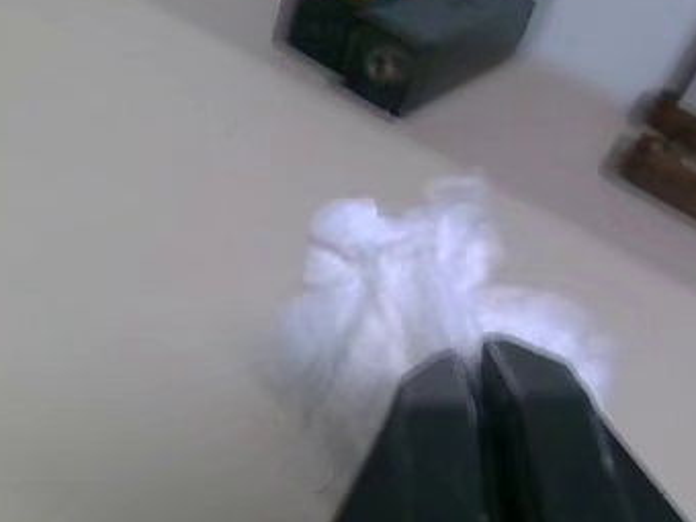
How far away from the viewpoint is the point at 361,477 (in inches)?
2.81

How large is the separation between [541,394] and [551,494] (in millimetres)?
13

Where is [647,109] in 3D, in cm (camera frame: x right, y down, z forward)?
(19.8, -10.0, 53.0)

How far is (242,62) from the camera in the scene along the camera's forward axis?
0.406 metres

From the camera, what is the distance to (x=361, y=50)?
1.310 feet

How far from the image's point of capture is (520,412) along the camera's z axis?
7.3cm

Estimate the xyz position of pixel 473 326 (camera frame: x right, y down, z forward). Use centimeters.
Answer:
(1.7, 0.9, 10.5)

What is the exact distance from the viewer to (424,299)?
10.9 cm

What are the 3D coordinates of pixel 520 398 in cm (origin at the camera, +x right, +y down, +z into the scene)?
(1.6, 1.3, 7.5)

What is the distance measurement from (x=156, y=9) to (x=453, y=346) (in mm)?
364

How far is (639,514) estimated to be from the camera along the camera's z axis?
0.214ft

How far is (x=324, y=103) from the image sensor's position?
0.398 meters

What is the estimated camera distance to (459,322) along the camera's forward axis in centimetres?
10.5

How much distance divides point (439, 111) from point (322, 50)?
0.225ft

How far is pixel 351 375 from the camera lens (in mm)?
107
